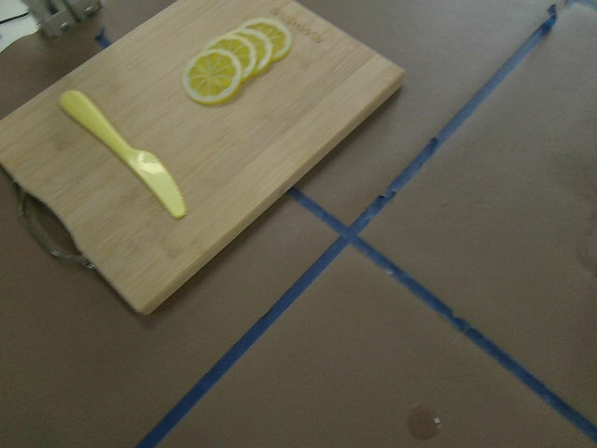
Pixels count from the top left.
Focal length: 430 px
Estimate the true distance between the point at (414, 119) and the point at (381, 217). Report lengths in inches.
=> Roughly 4.3 in in a straight line.
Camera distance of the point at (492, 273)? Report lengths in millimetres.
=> It's 349 mm away.
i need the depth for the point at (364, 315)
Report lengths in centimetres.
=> I'd estimate 33.9 cm.
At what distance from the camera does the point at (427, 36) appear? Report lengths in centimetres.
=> I'd say 45.6 cm.
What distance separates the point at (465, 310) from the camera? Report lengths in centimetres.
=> 33.8 cm.
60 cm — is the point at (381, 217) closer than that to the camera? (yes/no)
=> yes
